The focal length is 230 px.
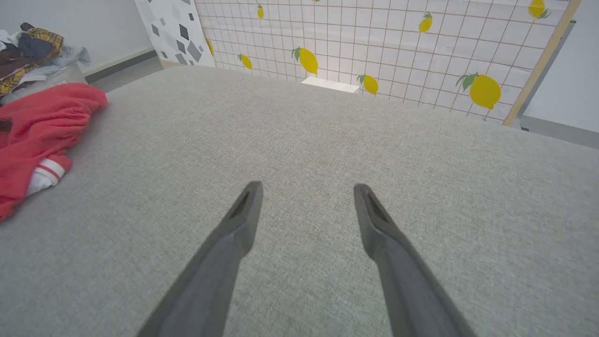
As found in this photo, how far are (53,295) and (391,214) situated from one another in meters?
0.245

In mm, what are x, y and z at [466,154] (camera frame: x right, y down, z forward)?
(159, -12, 216)

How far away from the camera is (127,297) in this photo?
5.66 inches

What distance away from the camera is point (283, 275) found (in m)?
0.145

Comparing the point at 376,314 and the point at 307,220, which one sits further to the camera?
the point at 307,220

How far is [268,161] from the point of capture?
224 millimetres

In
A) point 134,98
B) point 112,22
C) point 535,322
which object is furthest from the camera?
point 112,22

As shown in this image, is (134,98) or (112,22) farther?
(112,22)

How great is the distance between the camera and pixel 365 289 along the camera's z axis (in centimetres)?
13.5

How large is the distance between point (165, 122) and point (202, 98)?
0.071 meters

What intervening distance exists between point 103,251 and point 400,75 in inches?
32.79

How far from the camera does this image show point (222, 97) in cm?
34.2

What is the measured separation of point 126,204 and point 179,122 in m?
0.129

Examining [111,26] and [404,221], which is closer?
[404,221]

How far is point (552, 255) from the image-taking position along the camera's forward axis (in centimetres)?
13.9

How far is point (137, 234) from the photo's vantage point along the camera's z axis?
17.5 centimetres

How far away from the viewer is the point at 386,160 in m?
0.215

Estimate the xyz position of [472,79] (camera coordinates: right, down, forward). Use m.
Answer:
(0.494, -0.248, 0.644)

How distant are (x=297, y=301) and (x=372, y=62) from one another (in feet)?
2.655

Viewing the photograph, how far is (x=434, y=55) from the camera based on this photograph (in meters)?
0.661

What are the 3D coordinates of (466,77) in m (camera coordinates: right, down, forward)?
(0.479, -0.256, 0.649)

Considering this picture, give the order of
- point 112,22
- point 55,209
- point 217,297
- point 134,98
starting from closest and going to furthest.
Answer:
point 217,297 < point 55,209 < point 134,98 < point 112,22

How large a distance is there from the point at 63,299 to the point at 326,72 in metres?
0.908
